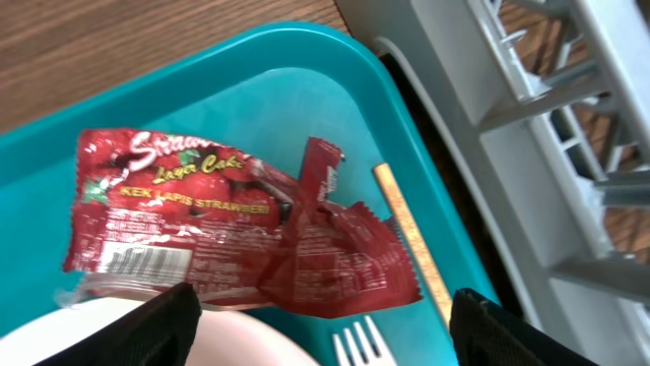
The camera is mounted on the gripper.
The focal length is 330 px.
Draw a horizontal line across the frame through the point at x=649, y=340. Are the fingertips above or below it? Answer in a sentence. The fingertips appear above the point at x=649, y=340 in the frame.
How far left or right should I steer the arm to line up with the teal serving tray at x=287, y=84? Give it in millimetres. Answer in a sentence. Relative to the jaws, the side-to-side position of the teal serving tray at x=287, y=84 is 17 millimetres left.
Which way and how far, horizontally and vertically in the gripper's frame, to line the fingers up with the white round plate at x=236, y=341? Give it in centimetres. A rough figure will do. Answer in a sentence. To line the gripper up with the white round plate at x=236, y=341 in its own frame, it should move 3 centimetres left and 4 centimetres down.
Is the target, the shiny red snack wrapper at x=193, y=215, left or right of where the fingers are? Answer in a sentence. In the photo, the shiny red snack wrapper at x=193, y=215 is found to the left of the gripper.
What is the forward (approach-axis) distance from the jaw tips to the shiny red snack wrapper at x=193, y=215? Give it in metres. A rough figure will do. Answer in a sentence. The axial distance from the jaws to the shiny red snack wrapper at x=193, y=215 is 0.05 metres.
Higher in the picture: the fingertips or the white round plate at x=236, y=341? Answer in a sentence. The fingertips are higher in the picture.
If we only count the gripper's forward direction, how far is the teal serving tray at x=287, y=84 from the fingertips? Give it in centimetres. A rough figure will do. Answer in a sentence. In the pointing direction, the distance still to close between the jaws and the teal serving tray at x=287, y=84 is 9 centimetres.
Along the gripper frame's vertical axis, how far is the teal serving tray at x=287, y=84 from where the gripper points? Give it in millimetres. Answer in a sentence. The up/down move of the end effector in its own frame that lines it up with the teal serving tray at x=287, y=84 is 46 millimetres up.
